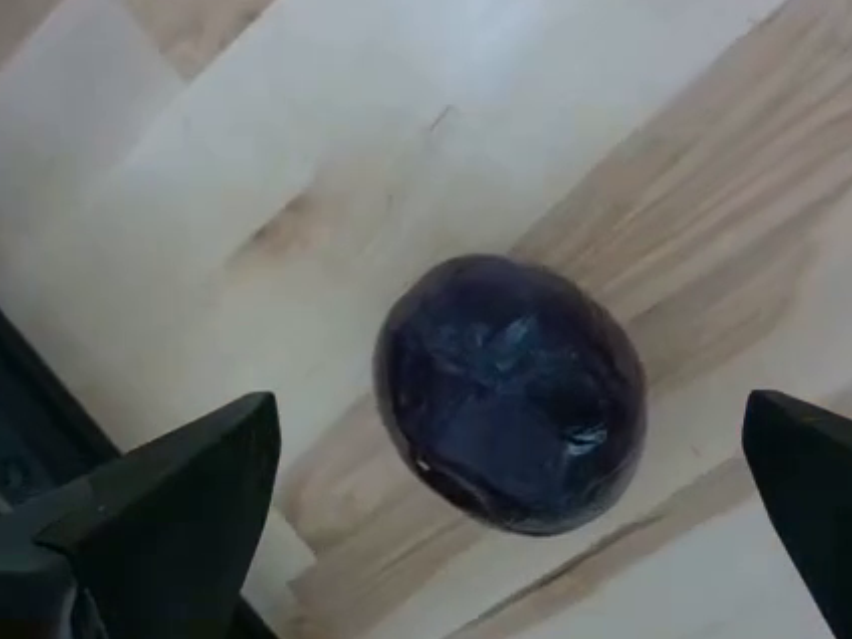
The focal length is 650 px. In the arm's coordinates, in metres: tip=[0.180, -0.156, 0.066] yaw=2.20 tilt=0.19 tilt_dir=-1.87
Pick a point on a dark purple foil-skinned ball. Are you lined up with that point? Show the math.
Dark purple foil-skinned ball: at (551, 402)
Where the gripper would land: (518, 357)
Offset right in the image ≈ 0.008 m
Offset up in the image ≈ -0.011 m
Image right, in the arm's axes = (cos(yaw), sin(yaw)) = (cos(2.20), sin(2.20)) = (-0.589, 0.808)
Image up, in the arm's axes = (-sin(yaw), cos(yaw)) = (-0.808, -0.589)
Move = offset right × image right + offset up × image up = 0.008 × (-0.589, 0.808) + (-0.011) × (-0.808, -0.589) = (0.004, 0.013) m
New position = tip + move = (0.180, -0.156) + (0.004, 0.013) = (0.184, -0.143) m
Length of the move = √(0.004² + 0.013²) = 0.014 m
Lined up (within 0.02 m)? 0.014 < 0.02, so yes
